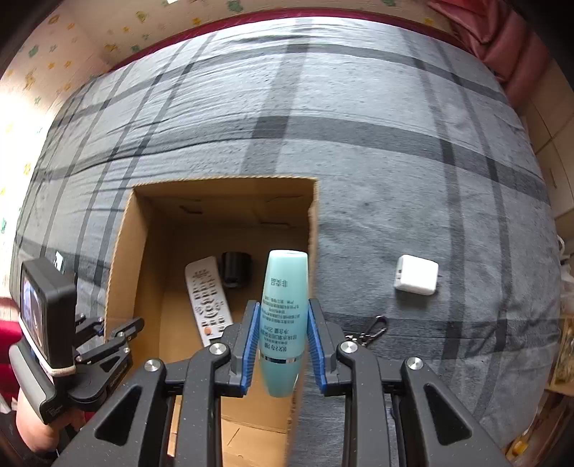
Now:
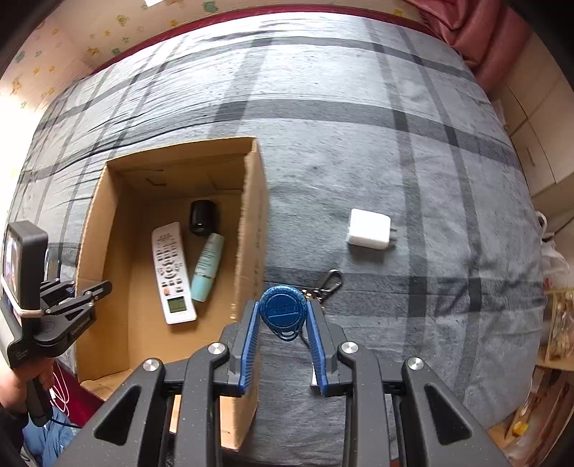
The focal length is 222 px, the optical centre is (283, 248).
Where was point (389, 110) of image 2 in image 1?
[436, 139]
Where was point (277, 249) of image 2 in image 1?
[325, 293]
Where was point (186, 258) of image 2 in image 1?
[225, 295]
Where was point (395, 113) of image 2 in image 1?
[442, 143]
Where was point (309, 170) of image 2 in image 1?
[360, 206]
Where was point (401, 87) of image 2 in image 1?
[445, 112]
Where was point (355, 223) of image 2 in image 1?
[406, 270]
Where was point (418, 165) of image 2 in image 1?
[463, 204]
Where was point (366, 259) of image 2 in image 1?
[411, 304]
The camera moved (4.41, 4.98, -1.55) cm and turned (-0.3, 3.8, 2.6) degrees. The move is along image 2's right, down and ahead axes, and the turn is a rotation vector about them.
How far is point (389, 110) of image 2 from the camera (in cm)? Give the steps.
Match in image 1: (436, 139)
Lens distortion: too large to triangulate
Depth ≈ 31.1 cm
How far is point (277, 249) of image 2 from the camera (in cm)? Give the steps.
Match in image 1: (325, 293)
Lens distortion: small
With the camera's turn undone = (325, 293) rotated by (0.3, -3.8, -2.6) degrees = (312, 290)
Disparity in y = 290 - 249 = 41 px
Pixels from centre = 290 - 248 = 42 px
Depth = (focal length · move down - pixels from centre · move ahead) / disparity = (222 · 4.98 - 42 · (-1.55)) / 41 = (1105.56 - (-65.1)) / 41 = 1170.66 / 41 = 28.6 cm
